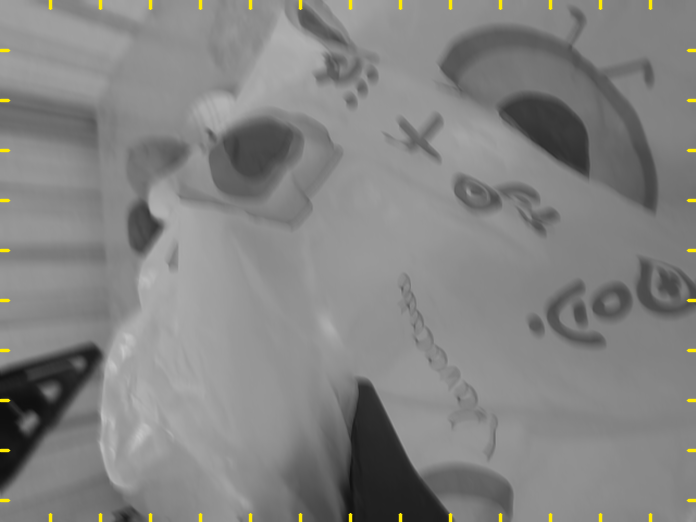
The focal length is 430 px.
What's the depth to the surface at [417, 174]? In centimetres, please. Measured from the camera, the surface at [417, 174] is 21.6 cm away.
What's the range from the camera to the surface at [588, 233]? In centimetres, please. The distance from the camera to the surface at [588, 233] comes out to 18.3 cm.
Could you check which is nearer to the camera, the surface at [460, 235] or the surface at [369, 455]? The surface at [460, 235] and the surface at [369, 455] differ in depth, and the closer of them is the surface at [369, 455].
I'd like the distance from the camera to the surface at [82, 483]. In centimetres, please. Seen from the camera, the surface at [82, 483] lies at a depth of 72.1 cm.
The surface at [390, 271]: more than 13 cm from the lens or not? yes
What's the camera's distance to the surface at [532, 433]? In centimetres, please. The range from the camera to the surface at [532, 433] is 19.9 cm.
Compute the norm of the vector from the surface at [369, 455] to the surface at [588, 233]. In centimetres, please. Measured in 3D, the distance from the surface at [369, 455] to the surface at [588, 233] is 15.7 cm.
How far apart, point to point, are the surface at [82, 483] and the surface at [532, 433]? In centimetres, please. The vector from the surface at [82, 483] to the surface at [532, 433] has a length of 80.5 cm.
